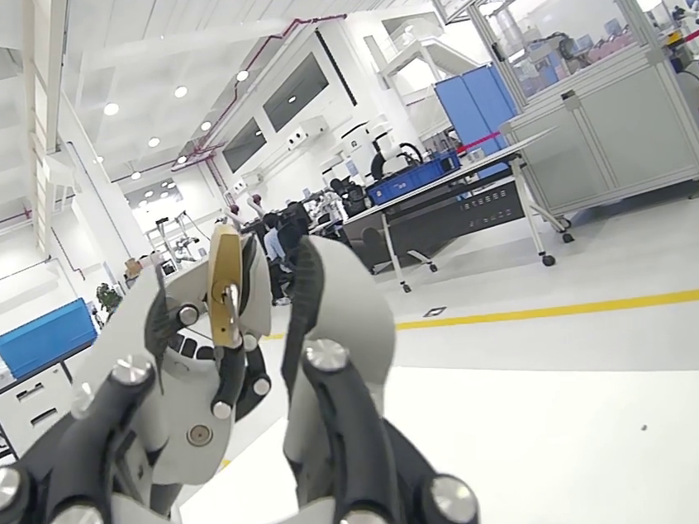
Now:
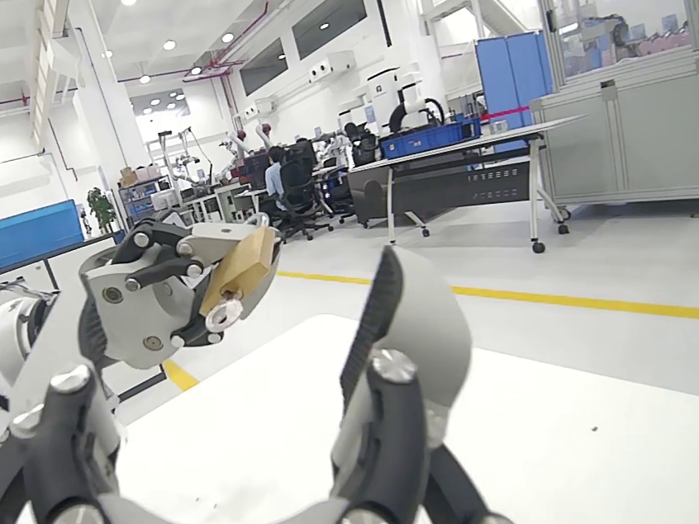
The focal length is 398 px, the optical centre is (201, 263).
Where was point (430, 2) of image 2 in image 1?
[384, 60]
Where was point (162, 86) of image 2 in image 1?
[153, 178]
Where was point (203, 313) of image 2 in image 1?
moved
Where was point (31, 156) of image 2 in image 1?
[39, 264]
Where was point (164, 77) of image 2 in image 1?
[153, 171]
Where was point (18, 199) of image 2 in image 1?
[30, 305]
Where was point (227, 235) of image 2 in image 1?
moved
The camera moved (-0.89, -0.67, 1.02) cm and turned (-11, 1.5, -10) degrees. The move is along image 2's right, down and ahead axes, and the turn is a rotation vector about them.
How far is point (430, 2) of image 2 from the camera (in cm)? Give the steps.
Same point in image 1: (384, 60)
Lens distortion: too large to triangulate
Depth by eye ≈ 538.5 cm
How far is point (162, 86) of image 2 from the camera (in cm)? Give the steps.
Same point in image 1: (153, 178)
Lens distortion: small
Without the rotation = (153, 178) rotated by (11, -1.5, 10) degrees = (162, 85)
Shift in y = 85 - 86 = -1 px, too small to triangulate
Depth by eye ≈ 711.1 cm
